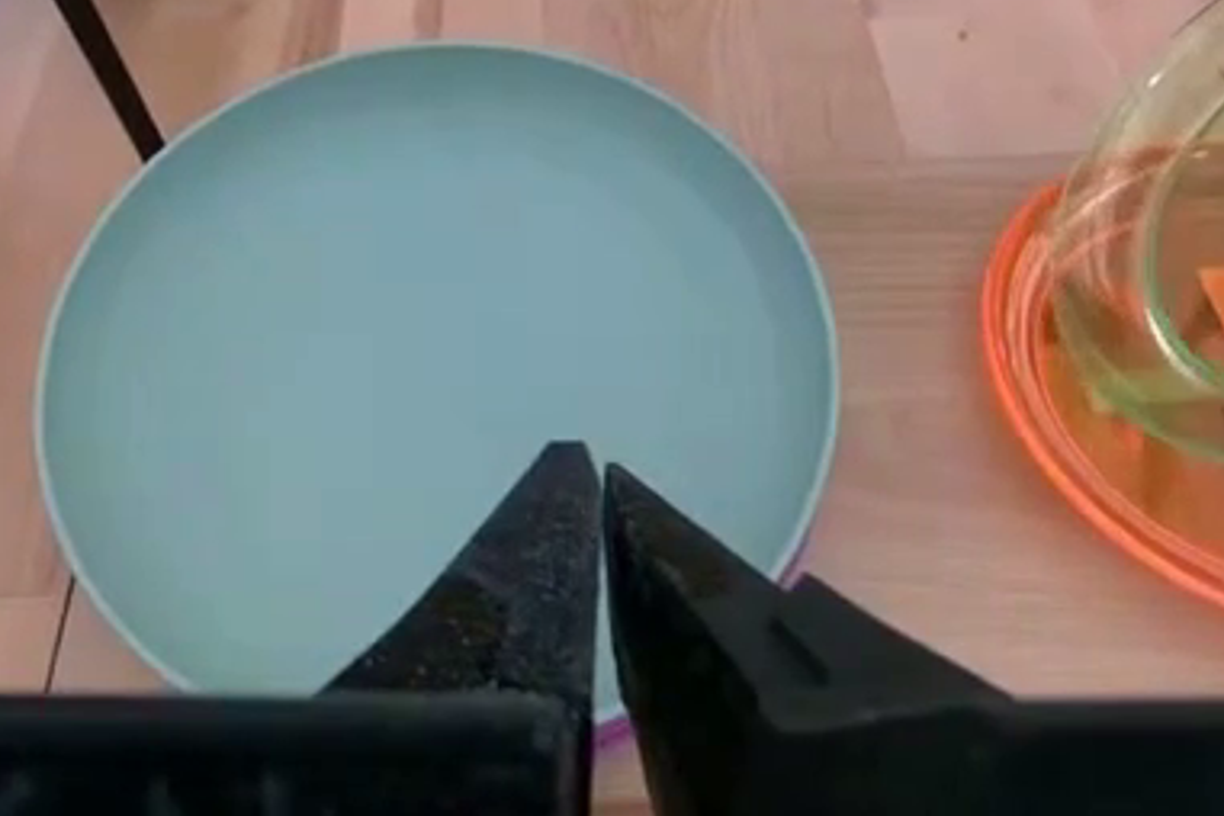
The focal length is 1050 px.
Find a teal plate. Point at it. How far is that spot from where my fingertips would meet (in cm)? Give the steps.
Where the fingertips would meet: at (586, 476), depth ≈ 10.9 cm
Teal plate: at (425, 374), depth ≈ 28.0 cm
Ahead = object depth - fingertip depth = 28.0 - 10.9 = 17.1 cm
Right of the fingertips ≈ -2.6 cm
Down from the fingertips ≈ 0.2 cm
Distance = √(ahead² + right² + down²) = √(17.1² + (-2.6)² + 0.2²) = 17.3 cm
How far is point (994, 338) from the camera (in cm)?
28.3
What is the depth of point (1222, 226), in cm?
30.6
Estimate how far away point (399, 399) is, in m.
0.277
